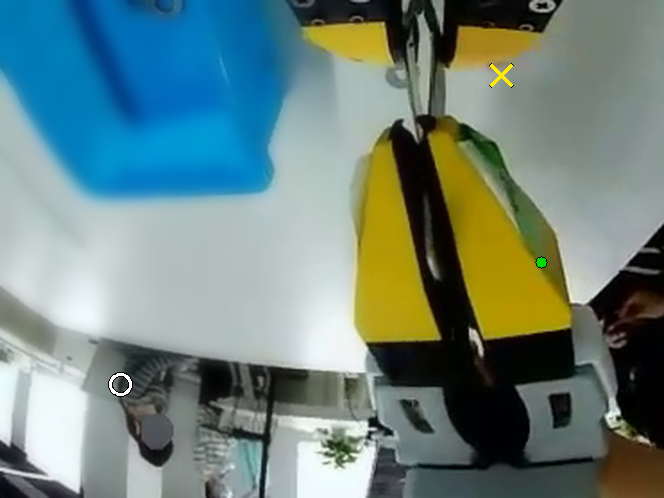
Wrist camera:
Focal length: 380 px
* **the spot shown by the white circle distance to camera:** 173.1 cm
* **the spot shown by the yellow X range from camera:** 14.9 cm
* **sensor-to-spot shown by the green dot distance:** 6.4 cm
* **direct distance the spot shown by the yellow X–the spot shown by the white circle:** 217.1 cm
